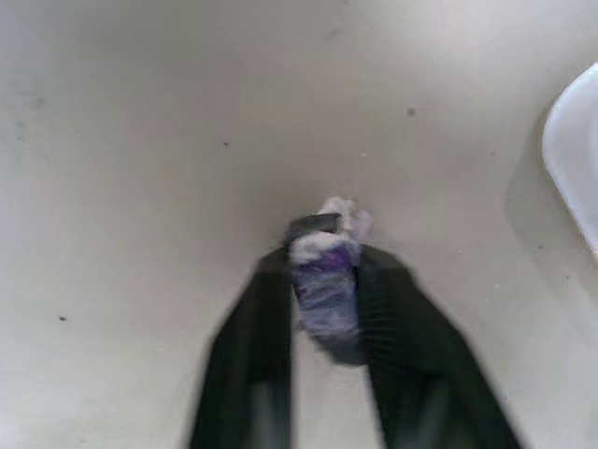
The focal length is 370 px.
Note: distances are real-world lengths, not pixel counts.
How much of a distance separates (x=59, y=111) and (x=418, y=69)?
0.308ft

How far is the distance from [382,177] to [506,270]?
0.05 metres

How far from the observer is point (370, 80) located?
0.10 metres

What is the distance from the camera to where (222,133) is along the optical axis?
0.314ft

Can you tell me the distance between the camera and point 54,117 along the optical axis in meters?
0.09

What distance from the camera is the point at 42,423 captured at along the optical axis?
0.374 ft

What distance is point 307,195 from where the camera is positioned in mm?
103

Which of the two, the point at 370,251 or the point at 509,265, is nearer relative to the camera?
the point at 370,251

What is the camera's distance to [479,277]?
118 mm

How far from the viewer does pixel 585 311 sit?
0.13m

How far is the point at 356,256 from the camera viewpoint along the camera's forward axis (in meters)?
0.09

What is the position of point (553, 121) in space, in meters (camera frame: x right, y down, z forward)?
(0.077, -0.031, 0.109)

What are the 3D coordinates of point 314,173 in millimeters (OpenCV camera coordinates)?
(6, -14, 102)

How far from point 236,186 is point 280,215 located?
0.047 ft

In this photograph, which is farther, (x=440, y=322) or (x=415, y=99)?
(x=415, y=99)
